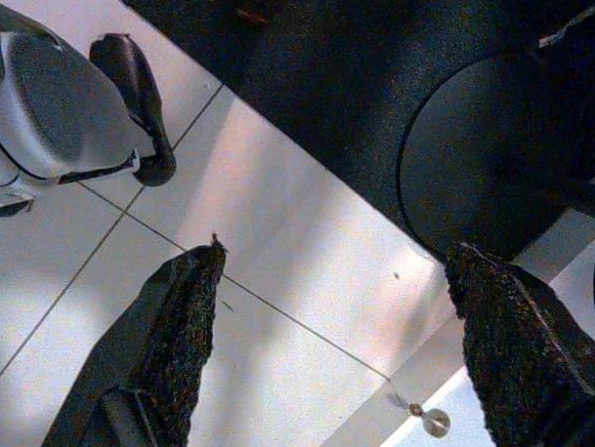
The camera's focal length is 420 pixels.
Say the depth of point (308, 330). Give it in centimetres. Roughly is fine. Just the number.

75

Say the depth of point (97, 398). Give it in centimetres. Roughly is fine. Just the number.

7

Say the depth of the tiled floor seen at (279, 275). Give it in centimetres. Roughly is fine. Just the number.

71

Say the depth of point (533, 434). Give it in centimetres. Roughly is fine. Just the number.

8

Say the depth of point (370, 396). Give it in centimetres. Roughly is fine. Just the number.

83

Say the depth of point (122, 138). Give it in centimetres. Roughly is fine. Just the number.

33

how much further is point (84, 306) than point (565, 435) from the cam
Give it in centimetres. Roughly is fine. Just the number.

59

